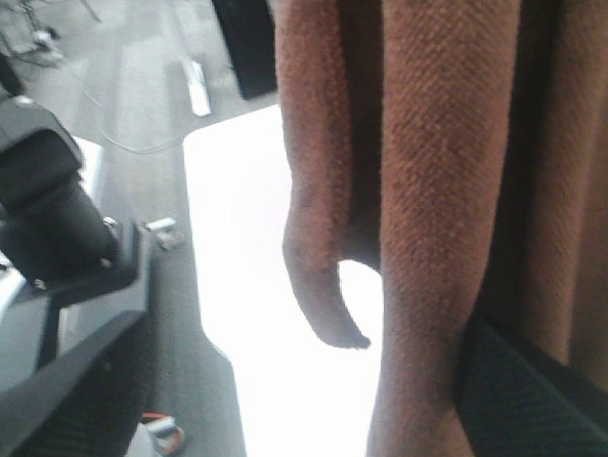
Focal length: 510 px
Q1. camera to point <74, 389> longer than camera to point <300, 333>?
(1) Yes (2) No
A1. (2) No

Q2. camera to point <211, 77> longer than camera to point <100, 390>?
(1) Yes (2) No
A2. (1) Yes

Q3. camera to point <213, 209> longer than camera to point <469, 382>?
(1) Yes (2) No
A3. (1) Yes

Q4. Depth estimate for point <209, 361>, please.
(1) 0.66 m (2) 2.96 m (3) 1.40 m
A4. (3) 1.40 m

Q5. What's the distance between point <469, 382> and point <213, 209>?
(1) 0.57 m (2) 0.32 m
A5. (1) 0.57 m

Q6. Calculate the distance from point <300, 333> to point <74, 389>.
(1) 0.41 m (2) 0.25 m
A6. (1) 0.41 m

